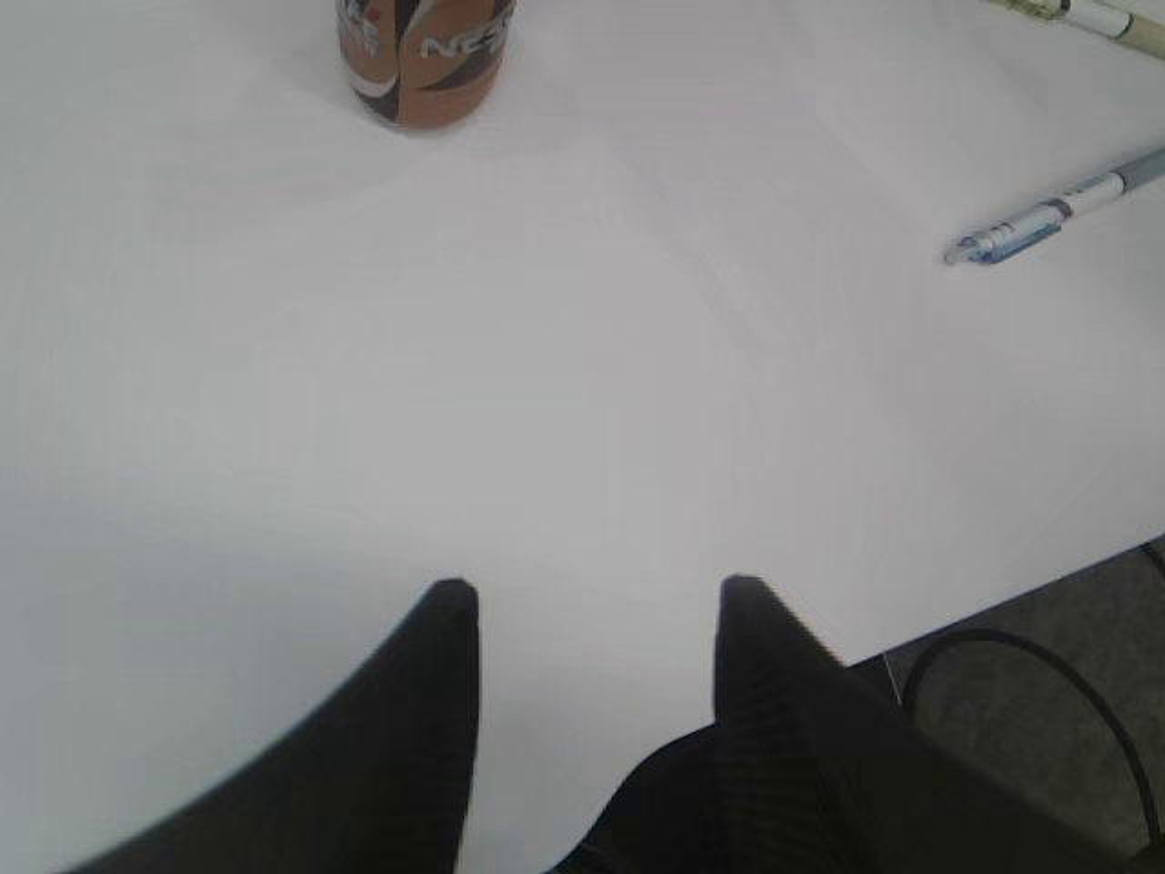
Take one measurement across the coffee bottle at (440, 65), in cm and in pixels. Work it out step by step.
Actual span ≈ 5.3 cm
Endpoints: (344, 65), (499, 65)
Span in the image = 499 - 344 = 155 px
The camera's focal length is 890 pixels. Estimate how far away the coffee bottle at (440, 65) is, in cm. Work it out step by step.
Distance from the camera = focal length × actual span / span in the image = 890 × 5.3 / 155 = 30.4 cm
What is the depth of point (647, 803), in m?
0.322
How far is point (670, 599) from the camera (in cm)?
33.4
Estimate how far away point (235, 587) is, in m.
0.300
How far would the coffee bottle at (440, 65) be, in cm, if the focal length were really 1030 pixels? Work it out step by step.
Distance from the camera = focal length × actual span / span in the image = 1030 × 5.3 / 155 = 35.2 cm
